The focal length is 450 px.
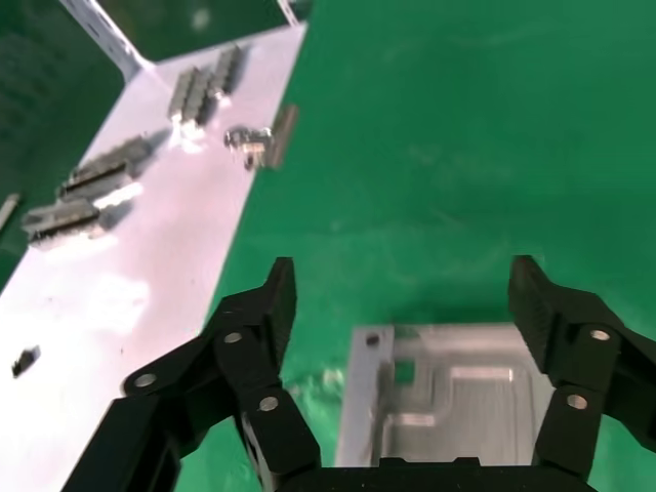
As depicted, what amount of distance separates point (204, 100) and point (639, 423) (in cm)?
71.5

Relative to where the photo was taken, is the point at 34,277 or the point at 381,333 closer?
the point at 381,333

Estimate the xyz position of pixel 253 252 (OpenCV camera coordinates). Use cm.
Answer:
(-5.3, 0.5, 33.3)

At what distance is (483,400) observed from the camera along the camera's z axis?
0.22m

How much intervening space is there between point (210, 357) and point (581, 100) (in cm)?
29.9

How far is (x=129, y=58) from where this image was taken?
0.88 m

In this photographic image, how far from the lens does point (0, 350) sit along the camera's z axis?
614mm

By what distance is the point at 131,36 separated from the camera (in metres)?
0.87

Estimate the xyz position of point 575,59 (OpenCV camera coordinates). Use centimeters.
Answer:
(18.4, -13.8, 31.4)

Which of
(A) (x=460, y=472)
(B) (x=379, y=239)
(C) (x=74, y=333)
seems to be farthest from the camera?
(C) (x=74, y=333)

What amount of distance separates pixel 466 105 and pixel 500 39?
7.7 centimetres

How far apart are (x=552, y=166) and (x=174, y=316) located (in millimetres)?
408

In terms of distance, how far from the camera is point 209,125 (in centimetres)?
68.4

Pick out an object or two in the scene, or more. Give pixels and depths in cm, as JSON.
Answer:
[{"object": "white sheet", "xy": [111, 297], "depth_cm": 56.8}]

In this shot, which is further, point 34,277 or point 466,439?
point 34,277

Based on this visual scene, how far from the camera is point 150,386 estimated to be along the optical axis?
0.10m

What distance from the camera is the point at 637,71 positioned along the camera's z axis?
0.29m

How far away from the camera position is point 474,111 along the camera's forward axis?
0.33 meters
